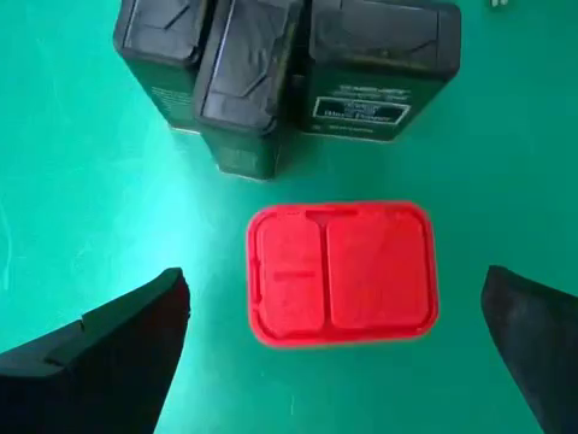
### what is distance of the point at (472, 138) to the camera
Maybe 22.1 cm.

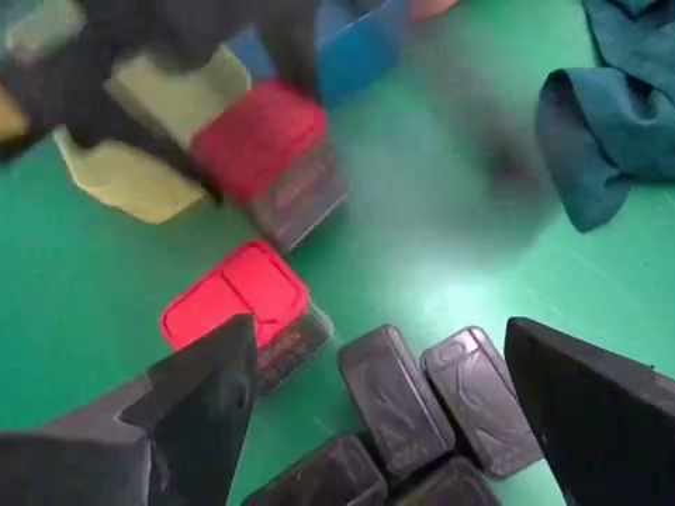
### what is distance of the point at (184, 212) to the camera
Maybe 34.1 cm.

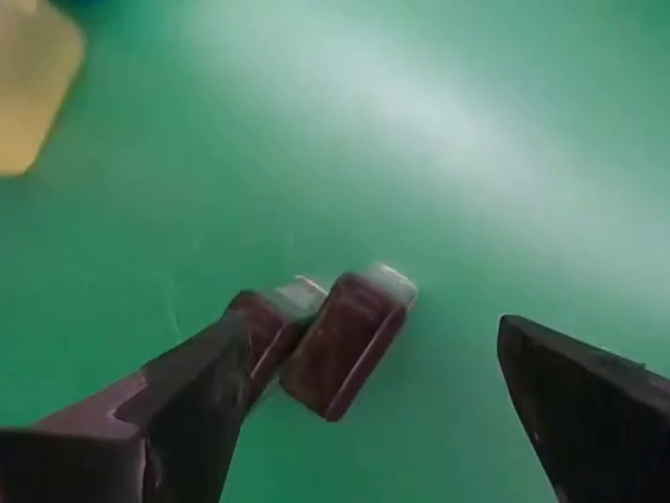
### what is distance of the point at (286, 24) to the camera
Maybe 27.2 cm.

